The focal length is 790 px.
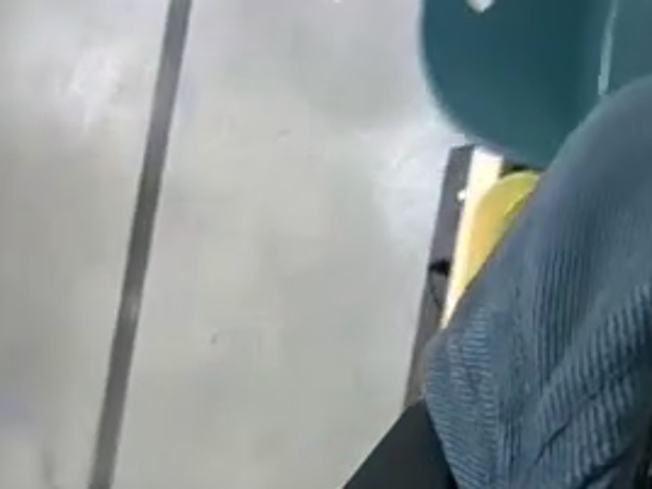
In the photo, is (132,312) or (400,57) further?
(132,312)

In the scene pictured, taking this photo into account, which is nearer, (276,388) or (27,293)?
(276,388)

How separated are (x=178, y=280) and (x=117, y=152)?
0.403m

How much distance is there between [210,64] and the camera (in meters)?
1.834

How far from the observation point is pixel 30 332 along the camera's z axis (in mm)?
2160

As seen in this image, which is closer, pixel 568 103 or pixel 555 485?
pixel 555 485

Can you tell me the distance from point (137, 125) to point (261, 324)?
2.100ft

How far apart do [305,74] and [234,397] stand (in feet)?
2.254

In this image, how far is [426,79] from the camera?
0.258 m

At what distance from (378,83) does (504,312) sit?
4.885 ft

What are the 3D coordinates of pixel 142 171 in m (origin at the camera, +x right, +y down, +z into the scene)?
(-0.432, -0.170, 1.939)

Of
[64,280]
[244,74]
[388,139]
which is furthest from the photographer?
[64,280]

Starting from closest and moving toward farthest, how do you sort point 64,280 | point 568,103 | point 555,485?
point 555,485 → point 568,103 → point 64,280

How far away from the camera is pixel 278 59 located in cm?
170.6

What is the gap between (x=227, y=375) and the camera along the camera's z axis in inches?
66.54

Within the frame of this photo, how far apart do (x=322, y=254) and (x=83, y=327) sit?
0.773 m

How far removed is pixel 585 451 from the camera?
2.56 inches

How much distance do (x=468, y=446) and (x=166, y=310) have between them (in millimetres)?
1799

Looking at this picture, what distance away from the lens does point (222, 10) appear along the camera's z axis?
183.2cm

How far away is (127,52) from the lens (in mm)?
2022

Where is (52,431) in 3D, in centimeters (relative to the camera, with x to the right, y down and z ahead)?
(-69.9, 48.4, 205.4)

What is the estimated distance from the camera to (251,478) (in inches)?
63.39

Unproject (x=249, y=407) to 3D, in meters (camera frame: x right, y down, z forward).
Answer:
(-0.157, 0.340, 1.639)
